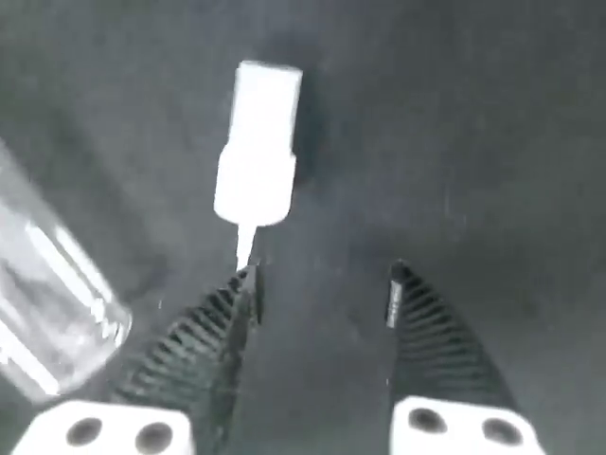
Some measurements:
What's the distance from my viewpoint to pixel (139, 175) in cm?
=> 13.8
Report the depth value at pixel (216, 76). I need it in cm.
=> 12.1
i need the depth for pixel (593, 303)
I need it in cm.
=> 15.3
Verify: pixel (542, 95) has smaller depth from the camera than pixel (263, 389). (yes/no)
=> Yes.
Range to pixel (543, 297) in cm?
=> 15.3
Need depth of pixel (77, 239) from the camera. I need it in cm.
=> 15.4
